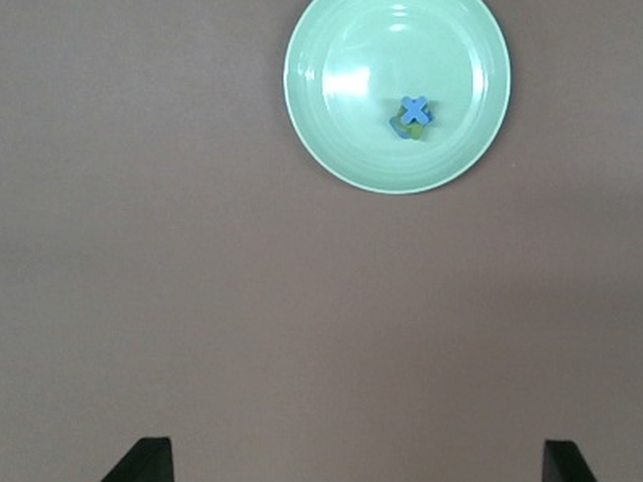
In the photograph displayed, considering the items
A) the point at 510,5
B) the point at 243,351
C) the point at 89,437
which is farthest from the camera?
the point at 89,437

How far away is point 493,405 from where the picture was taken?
2.013ft

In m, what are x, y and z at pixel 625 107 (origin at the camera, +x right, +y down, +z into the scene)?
(0.279, -0.123, 0.545)

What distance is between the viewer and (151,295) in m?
0.648

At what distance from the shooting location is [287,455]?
25.86 inches

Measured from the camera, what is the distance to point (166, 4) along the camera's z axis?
595 mm

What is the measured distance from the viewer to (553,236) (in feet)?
1.889

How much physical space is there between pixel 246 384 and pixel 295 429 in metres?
0.068

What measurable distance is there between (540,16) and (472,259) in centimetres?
23.1

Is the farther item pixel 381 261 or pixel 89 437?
pixel 89 437

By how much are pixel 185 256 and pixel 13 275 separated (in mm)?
178

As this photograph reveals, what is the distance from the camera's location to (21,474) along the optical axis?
707 millimetres

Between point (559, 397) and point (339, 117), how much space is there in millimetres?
349

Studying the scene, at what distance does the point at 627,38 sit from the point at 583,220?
0.170 metres

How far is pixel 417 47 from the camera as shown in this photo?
1.845 feet

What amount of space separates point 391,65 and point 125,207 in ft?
0.953

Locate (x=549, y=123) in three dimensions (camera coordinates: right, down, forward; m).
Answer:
(0.211, -0.109, 0.558)

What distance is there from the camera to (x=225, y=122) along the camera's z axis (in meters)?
0.605

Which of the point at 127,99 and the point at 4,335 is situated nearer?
the point at 127,99

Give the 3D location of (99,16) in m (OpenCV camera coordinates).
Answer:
(-0.204, -0.208, 0.606)

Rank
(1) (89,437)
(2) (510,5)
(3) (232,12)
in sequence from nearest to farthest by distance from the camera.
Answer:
(2) (510,5), (3) (232,12), (1) (89,437)

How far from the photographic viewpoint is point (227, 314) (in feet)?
2.097

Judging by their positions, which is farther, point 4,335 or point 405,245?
point 4,335
